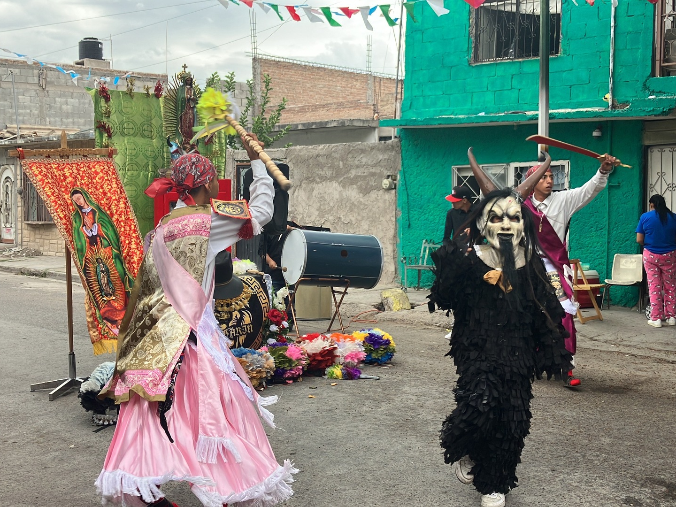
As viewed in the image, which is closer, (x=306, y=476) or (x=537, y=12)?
(x=306, y=476)

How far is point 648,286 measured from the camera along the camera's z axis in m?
10.2

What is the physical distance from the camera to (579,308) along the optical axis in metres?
10.5

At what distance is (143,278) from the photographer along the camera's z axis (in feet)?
12.7

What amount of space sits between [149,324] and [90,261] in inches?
93.0

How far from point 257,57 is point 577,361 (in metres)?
22.1

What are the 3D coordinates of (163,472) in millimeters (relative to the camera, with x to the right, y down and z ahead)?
(-808, 1012, 3421)

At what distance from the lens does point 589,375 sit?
719 centimetres

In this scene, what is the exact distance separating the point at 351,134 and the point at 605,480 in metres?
17.3

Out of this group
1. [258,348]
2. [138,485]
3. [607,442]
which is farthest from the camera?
[258,348]

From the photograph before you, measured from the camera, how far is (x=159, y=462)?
3.45 metres

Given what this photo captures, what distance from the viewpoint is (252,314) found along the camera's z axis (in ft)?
22.5

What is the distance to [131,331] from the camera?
386 cm

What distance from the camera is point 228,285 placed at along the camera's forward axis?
535 cm

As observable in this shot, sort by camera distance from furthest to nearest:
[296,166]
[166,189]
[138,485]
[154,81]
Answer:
1. [154,81]
2. [296,166]
3. [166,189]
4. [138,485]

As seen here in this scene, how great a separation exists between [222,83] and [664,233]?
523 inches

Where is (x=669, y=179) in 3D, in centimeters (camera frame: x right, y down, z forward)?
(466, -104, 1055)

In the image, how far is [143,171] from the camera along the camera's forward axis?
716 cm

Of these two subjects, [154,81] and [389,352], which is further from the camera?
[154,81]

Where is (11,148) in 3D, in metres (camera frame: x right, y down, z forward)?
(-9.74, -3.15, 22.02)

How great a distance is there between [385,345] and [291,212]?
8.18 m

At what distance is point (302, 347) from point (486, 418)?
3.43m

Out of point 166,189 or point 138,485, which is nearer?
point 138,485
